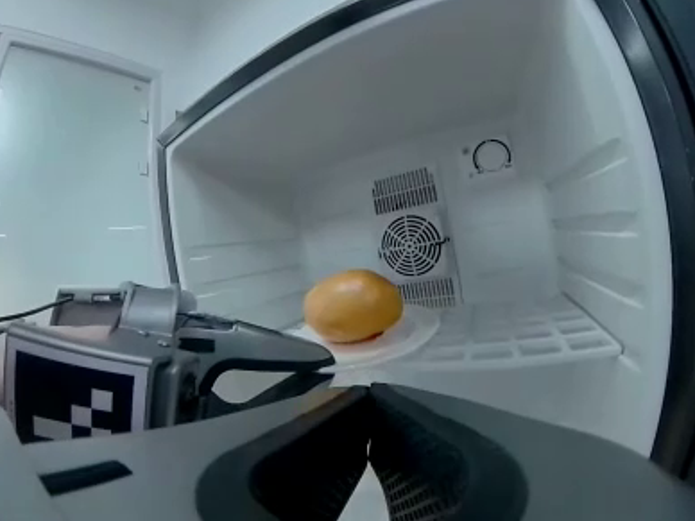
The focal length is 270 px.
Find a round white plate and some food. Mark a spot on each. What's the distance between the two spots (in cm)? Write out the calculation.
Round white plate: at (350, 358), depth ≈ 21.1 cm
Food: at (353, 305), depth ≈ 22.1 cm
Gap across the image ≈ 4.3 cm
Depth gap = 22.1 − 21.1 = 1.0 cm
Distance = √(gap across the image² + depth gap²) = √(4.3² + 1.0²) = 4.4 cm
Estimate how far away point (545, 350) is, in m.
0.173
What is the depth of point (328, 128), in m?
0.271
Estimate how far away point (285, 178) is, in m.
0.378
